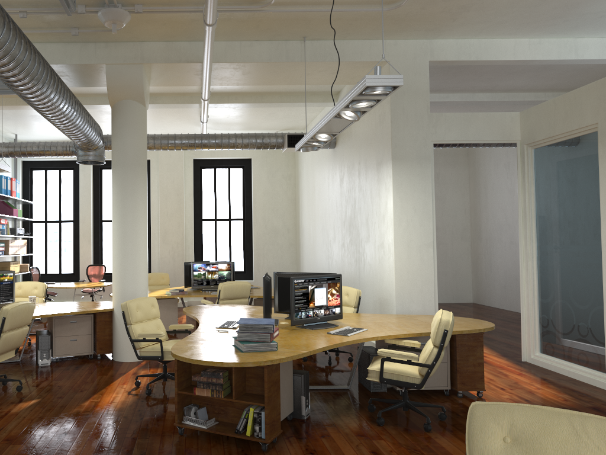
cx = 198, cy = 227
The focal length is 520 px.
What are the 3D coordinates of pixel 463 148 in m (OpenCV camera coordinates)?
(7.17, -2.13, 14.18)

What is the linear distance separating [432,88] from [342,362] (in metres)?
5.52

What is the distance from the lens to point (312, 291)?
18.4 feet

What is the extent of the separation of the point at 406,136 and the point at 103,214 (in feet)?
48.7

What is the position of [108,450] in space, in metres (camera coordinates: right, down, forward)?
(-0.72, 1.79, 4.21)

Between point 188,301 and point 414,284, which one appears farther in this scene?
point 188,301

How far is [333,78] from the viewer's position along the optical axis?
798cm

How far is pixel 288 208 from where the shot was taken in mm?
14103

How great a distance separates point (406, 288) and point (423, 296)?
0.25 metres

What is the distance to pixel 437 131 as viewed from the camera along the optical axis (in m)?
7.22

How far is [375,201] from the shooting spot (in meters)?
7.87

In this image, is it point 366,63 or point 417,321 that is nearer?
point 417,321

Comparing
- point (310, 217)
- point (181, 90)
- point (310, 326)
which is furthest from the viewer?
point (310, 217)

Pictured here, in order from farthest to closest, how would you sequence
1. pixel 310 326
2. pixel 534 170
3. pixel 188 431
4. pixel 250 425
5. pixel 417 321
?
pixel 534 170 > pixel 417 321 > pixel 310 326 > pixel 188 431 > pixel 250 425

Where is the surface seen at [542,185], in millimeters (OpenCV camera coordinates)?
(4519, -555, 6890)

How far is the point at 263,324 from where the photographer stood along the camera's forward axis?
4.42 metres

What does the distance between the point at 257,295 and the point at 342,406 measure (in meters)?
3.89

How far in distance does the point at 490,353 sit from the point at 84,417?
6.00 m

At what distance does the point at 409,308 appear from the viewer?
7.14m

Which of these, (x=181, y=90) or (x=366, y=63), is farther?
(x=181, y=90)

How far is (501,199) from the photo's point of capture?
1266cm

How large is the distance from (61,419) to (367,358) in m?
3.33

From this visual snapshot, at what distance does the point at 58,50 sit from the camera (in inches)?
285
